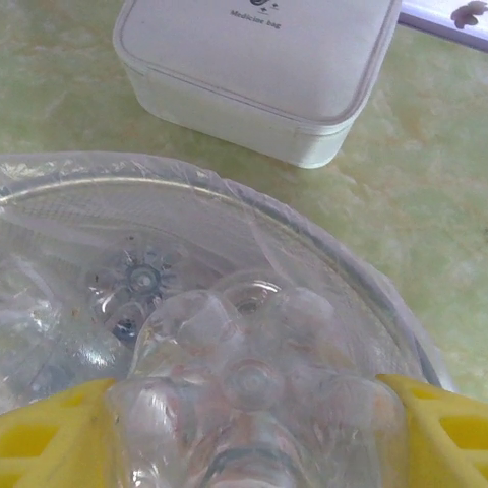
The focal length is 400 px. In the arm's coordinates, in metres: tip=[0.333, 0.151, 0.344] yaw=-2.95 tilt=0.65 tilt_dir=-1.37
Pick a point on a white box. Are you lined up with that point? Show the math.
White box: pixel (271, 76)
Spot straight below the gripper: (249, 348)
Error right in the picture: about 0.030 m
Error up in the picture: about 0.252 m
Picture right, in the arm's axes = (cos(yaw), sin(yaw)) = (cos(-2.95), sin(-2.95)) = (-0.982, -0.190)
Picture up, in the arm's axes = (-sin(yaw), cos(yaw)) = (0.190, -0.982)
Move = error right * picture right + error up * picture up = 0.030 * (-0.982, -0.190) + 0.252 * (0.190, -0.982) = (0.018, -0.253) m
New position = tip + move = (0.333, 0.151) + (0.018, -0.253) = (0.351, -0.102) m
Length of the move = sqrt(0.018^2 + (-0.253)^2) = 0.254 m
Lined up (within 0.02 m)? 0.254 >= 0.02, so no
